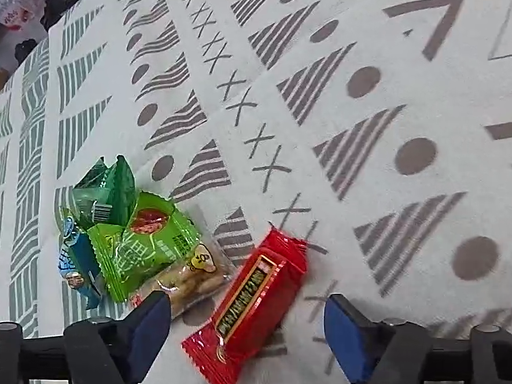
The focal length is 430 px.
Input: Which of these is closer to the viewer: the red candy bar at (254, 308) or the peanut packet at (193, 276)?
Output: The red candy bar
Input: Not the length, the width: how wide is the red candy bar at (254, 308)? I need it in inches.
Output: 1.0 in
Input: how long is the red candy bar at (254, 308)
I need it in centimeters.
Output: 6.8 cm
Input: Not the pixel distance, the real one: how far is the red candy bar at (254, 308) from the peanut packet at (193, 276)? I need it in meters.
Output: 0.037 m
